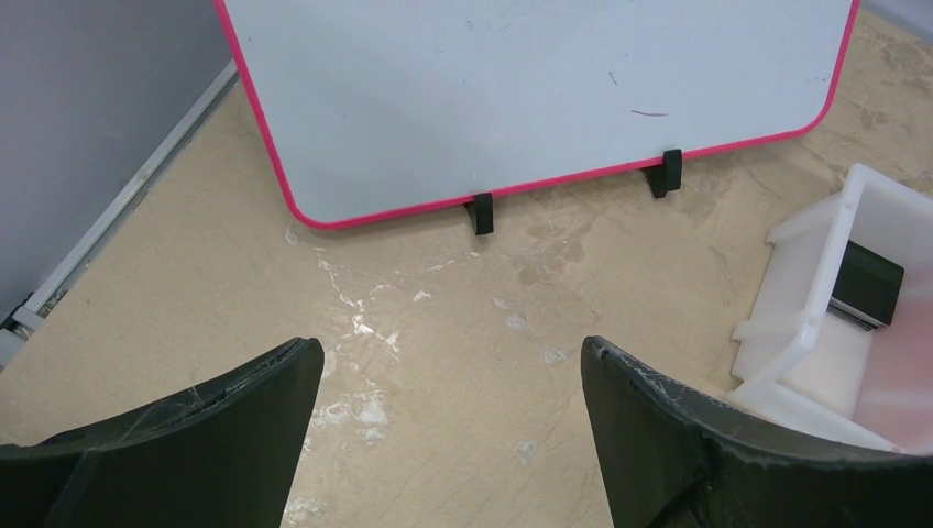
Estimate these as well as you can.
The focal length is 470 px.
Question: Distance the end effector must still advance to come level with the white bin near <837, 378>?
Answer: The white bin near <837, 378> is 10.0 cm ahead.

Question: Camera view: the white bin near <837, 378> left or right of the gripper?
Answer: Should be right.

